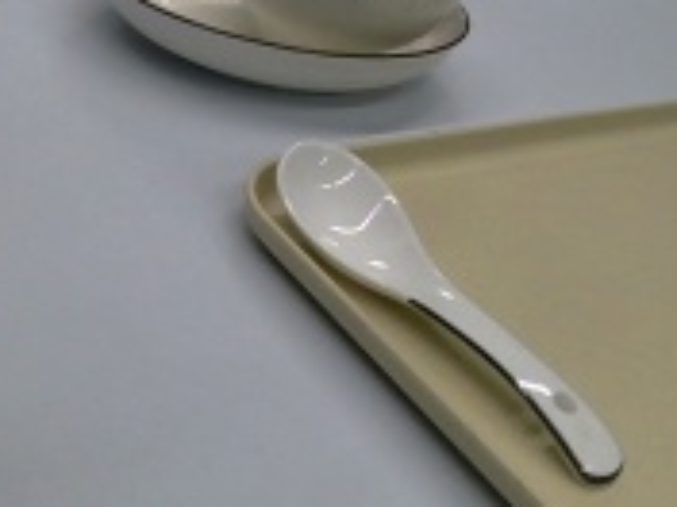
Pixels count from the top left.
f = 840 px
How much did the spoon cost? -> The photo doesn't show the spoon's price, so I can't tell.
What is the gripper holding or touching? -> No gripper is visible in the photo, and nothing is seen being held.
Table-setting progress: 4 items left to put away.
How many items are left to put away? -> There are 4 items left to put away.
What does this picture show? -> A glossy white spoon with a dark edge rests on the corner of a beige tray on a pale bluish-grey surface, with white dark-rimmed dishware partly visible behind it.
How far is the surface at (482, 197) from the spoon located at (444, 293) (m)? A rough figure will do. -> 0.09 meters
